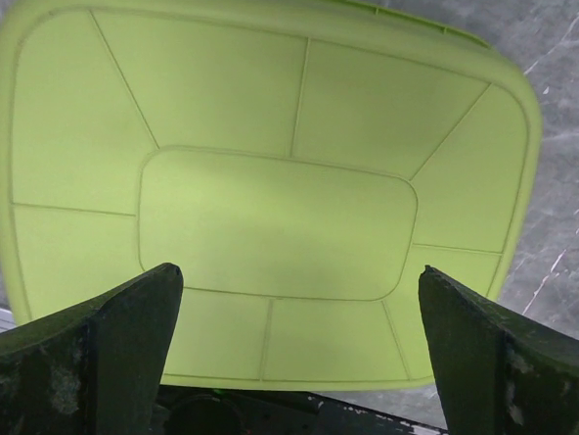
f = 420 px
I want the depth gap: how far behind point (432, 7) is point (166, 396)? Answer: 76 mm
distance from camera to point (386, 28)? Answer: 220 mm
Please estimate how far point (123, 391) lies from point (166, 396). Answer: 291 mm
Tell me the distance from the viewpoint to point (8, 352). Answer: 75 mm
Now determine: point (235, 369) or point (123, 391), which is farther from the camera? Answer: point (235, 369)
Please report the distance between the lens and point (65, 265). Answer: 250 mm
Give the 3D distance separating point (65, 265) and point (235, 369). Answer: 123 mm
